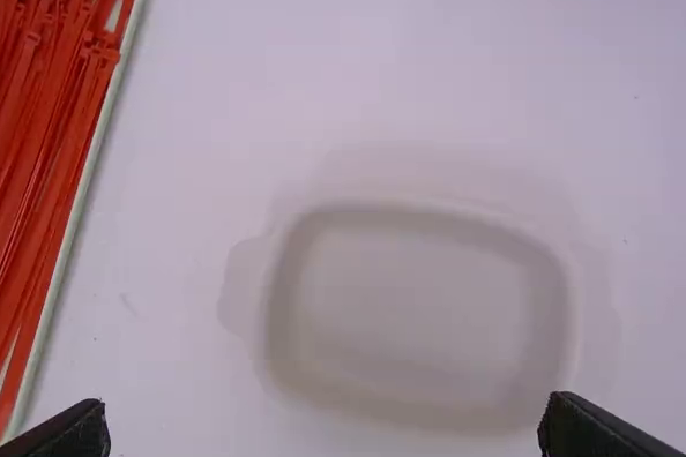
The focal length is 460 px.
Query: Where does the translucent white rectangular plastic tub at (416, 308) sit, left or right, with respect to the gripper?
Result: right
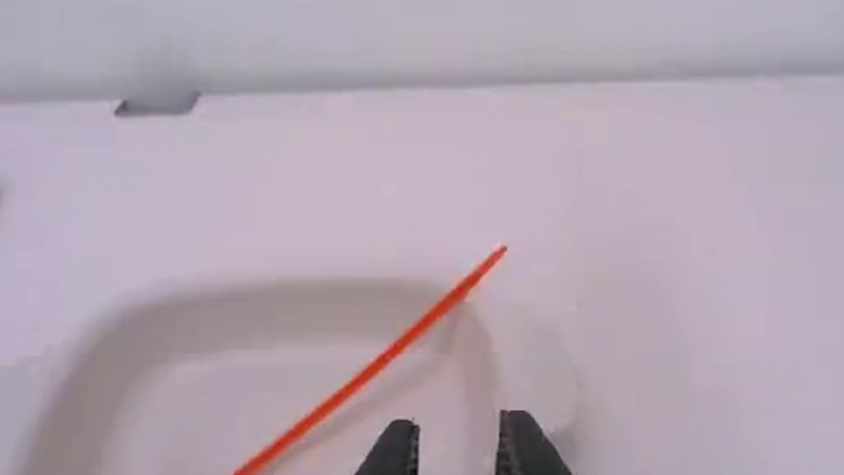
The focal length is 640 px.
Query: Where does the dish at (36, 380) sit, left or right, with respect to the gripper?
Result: left
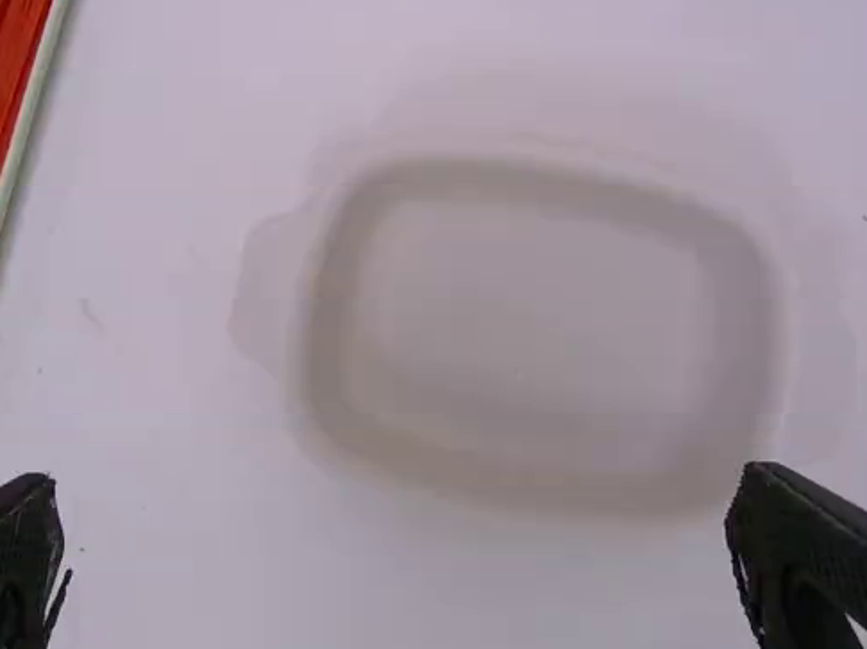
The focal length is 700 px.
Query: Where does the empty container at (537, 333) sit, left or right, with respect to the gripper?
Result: right
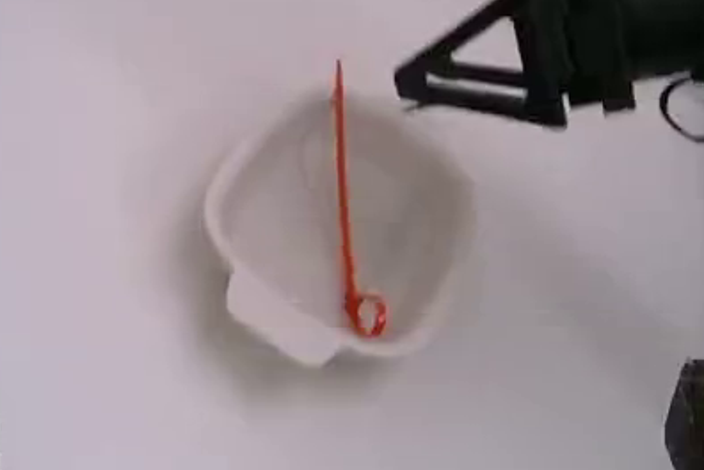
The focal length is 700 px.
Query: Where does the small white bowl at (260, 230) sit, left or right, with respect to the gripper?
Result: left
